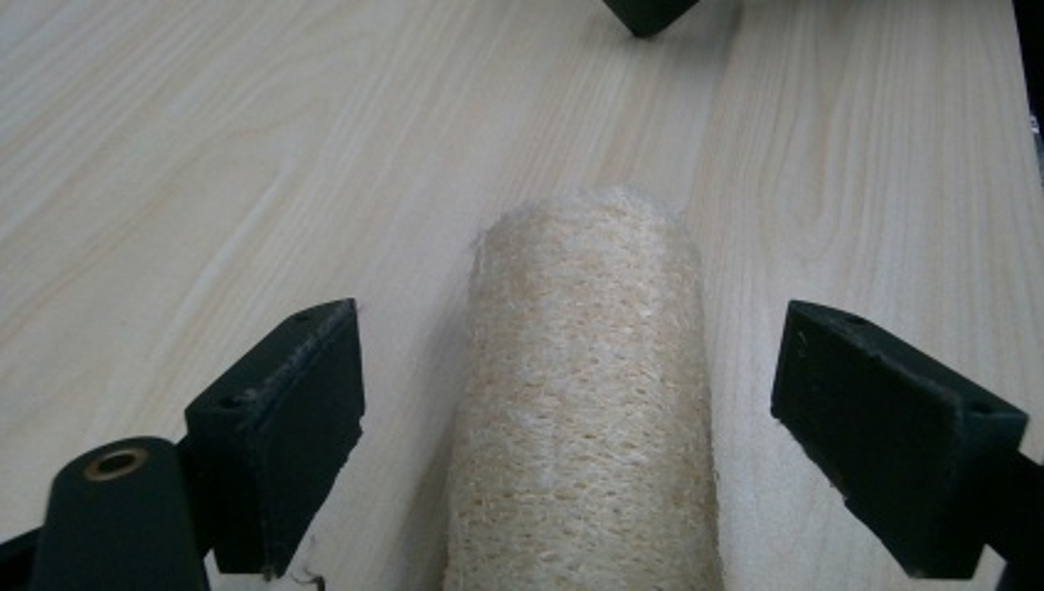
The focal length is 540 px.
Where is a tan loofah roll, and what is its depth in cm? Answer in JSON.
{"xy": [584, 508], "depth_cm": 7.6}
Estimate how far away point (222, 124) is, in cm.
17.7
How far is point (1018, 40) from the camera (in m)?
0.205
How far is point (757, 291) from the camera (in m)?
0.150
